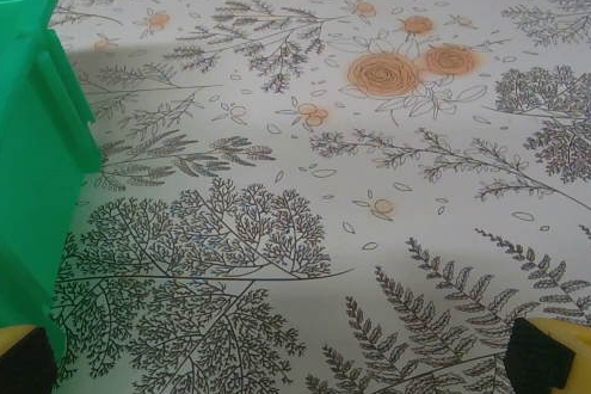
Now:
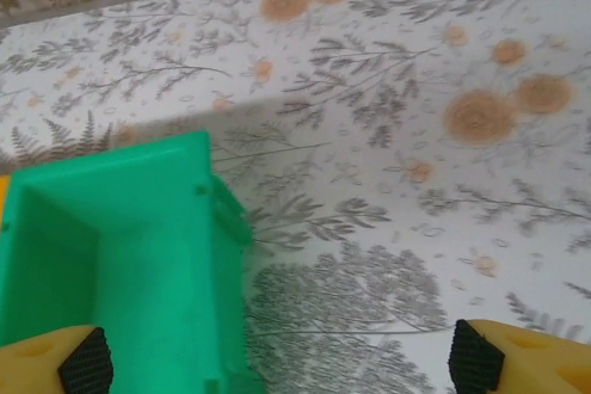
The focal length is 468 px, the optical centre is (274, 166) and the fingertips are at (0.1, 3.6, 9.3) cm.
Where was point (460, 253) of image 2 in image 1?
[353, 195]
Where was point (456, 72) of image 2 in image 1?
[364, 36]
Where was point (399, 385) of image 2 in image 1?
[260, 343]
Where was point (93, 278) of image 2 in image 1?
out of view
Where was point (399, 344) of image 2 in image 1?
[267, 293]
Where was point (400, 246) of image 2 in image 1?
[283, 186]
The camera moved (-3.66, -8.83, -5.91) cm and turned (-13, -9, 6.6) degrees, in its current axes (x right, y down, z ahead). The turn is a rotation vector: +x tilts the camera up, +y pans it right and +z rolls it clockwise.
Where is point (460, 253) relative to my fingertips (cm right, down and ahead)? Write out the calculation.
Match in image 1: (353, 195)
Lens distortion: small
Without the rotation = (353, 195) rotated by (13, 9, -6.6) degrees = (430, 73)
Parallax in y = 73 − 253 = -180 px
Pixels from centre = 73 − 166 = -93 px
Depth = (focal length × move down − pixels from centre × move ahead) ÷ parallax = (468 × (-8.83) − (-93) × (-5.91)) ÷ (-180) = (-4132.44 − 549.63) ÷ (-180) = -4682.07 ÷ (-180) = 26.0 cm
Right of the camera = (x − centre x) × depth ÷ focal length = (460 − 274) × 26.0 ÷ 468 = 10.3 cm
Down from the camera = (y − centre y) × depth ÷ focal length = (253 − 166) × 26.0 ÷ 468 = 4.8 cm
Offset = (right, down, depth) − fingertips = (10.3, 4.8, 26.0) − (0.1, 3.6, 9.3) = (10.2, 1.2, 16.7) cm
Between the fingers? no
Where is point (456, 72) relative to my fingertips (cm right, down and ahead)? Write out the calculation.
Match in image 1: (364, 36)
Lens distortion: small
Without the rotation = (364, 36) rotated by (13, 9, -6.6) degrees = (432, -113)
Parallax in y = -113 − 72 = -185 px
Pixels from centre = -113 − 166 = -279 px
Depth = (focal length × move down − pixels from centre × move ahead) ÷ parallax = (468 × (-8.83) − (-279) × (-5.91)) ÷ (-185) = (-4132.44 − 1648.89) ÷ (-185) = -5781.33 ÷ (-185) = 31.3 cm
Right of the camera = (x − centre x) × depth ÷ focal length = (456 − 274) × 31.3 ÷ 468 = 12.2 cm
Down from the camera = (y − centre y) × depth ÷ focal length = (72 − 166) × 31.3 ÷ 468 = -6.3 cm
Offset = (right, down, depth) − fingertips = (12.2, -6.3, 31.3) − (0.1, 3.6, 9.3) = (12.1, -9.9, 22.0) cm
Between the fingers? no
